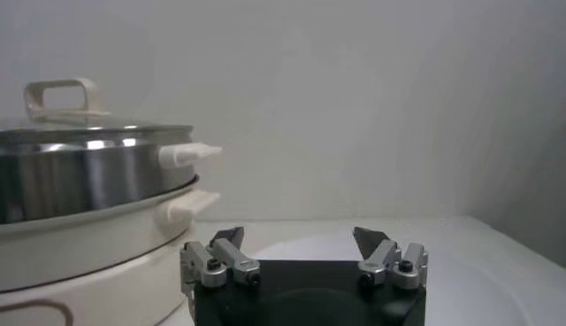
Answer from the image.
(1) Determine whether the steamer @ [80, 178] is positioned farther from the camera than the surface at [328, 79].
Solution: No
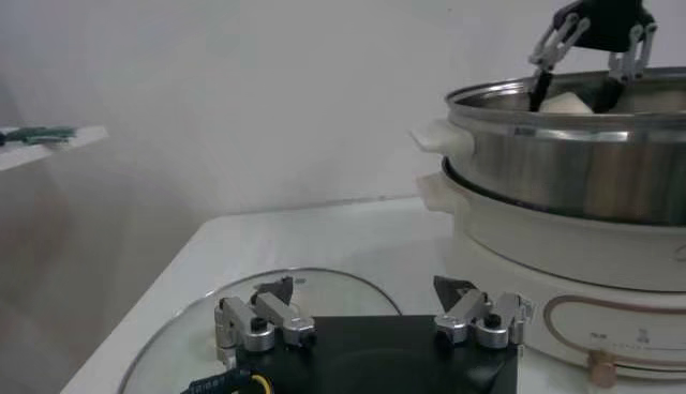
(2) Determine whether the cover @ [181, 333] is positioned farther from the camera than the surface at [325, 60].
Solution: No
